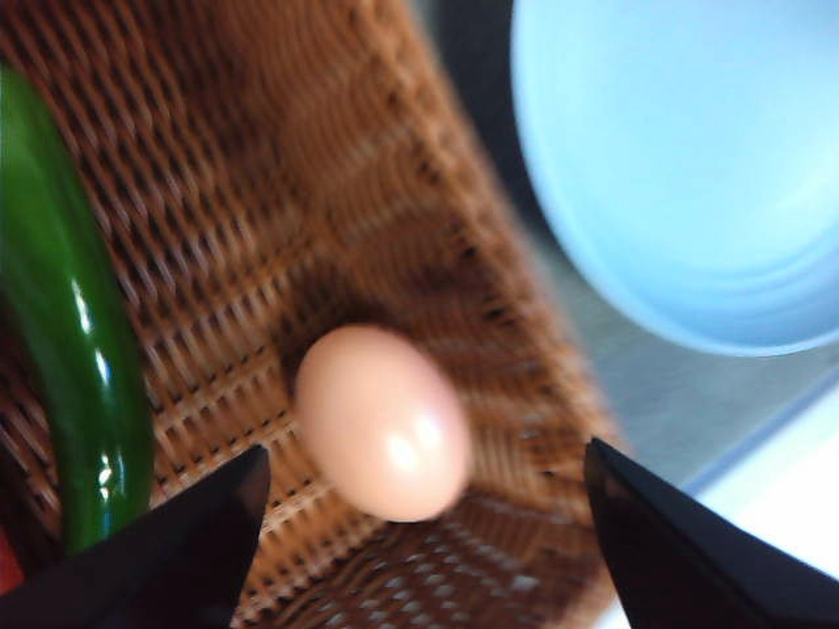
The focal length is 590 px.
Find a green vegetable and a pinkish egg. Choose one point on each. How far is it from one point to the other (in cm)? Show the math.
Green vegetable: at (72, 329), depth ~ 14.1 cm
Pinkish egg: at (383, 422), depth ~ 15.9 cm
Offset in the image plane ~ 7.6 cm
Depth offset = 15.9 - 14.1 = 1.8 cm
Total distance = sqrt(offset in the image plane**2 + depth offset**2) = sqrt(7.6**2 + 1.8**2) = 7.8 cm
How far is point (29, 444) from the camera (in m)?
0.16
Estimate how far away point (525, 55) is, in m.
0.23
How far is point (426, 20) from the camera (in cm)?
21.5
